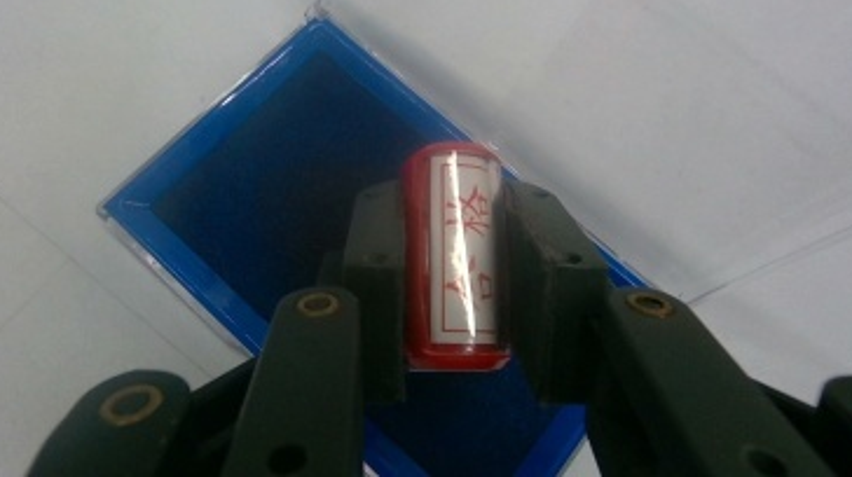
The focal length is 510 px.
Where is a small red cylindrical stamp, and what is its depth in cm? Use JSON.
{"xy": [450, 176], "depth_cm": 9.7}
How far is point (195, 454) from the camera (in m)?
0.060
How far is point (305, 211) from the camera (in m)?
0.138
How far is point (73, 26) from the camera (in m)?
0.163
